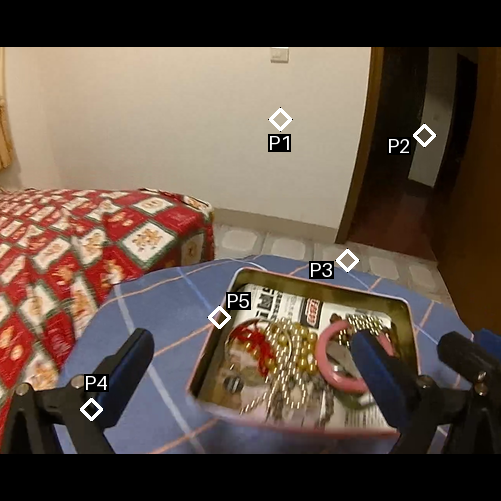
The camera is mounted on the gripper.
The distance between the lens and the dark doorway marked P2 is 2.002 meters.
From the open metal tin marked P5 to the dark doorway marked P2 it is 3.112 meters.
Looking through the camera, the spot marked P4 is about 0.051 meters away.
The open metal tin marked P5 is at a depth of 0.206 meters.
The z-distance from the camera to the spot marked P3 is 1.273 meters.
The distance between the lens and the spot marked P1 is 1.054 meters.
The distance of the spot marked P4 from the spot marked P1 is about 1.245 meters.
